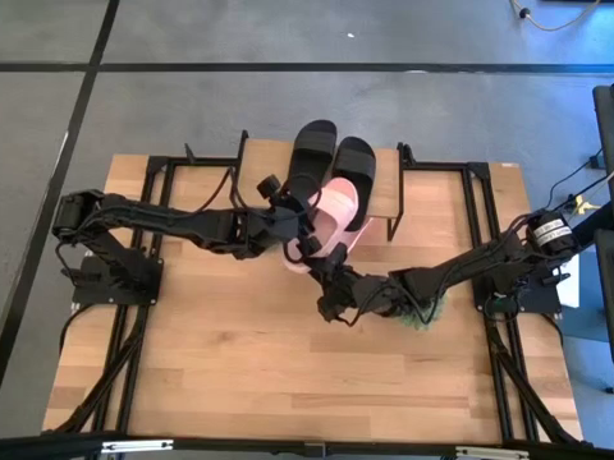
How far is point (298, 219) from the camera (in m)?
0.78
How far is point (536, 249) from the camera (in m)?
0.72
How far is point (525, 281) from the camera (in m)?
0.89
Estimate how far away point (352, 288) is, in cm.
79.3
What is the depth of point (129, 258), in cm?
90.1
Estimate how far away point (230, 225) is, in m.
0.74
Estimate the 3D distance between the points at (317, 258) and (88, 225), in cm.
42.6
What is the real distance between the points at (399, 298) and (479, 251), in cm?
16.0
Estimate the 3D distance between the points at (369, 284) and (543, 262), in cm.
29.0
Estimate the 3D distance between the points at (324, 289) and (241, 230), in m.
0.23
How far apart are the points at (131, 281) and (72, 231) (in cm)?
28.1
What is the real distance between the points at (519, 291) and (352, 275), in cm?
40.1
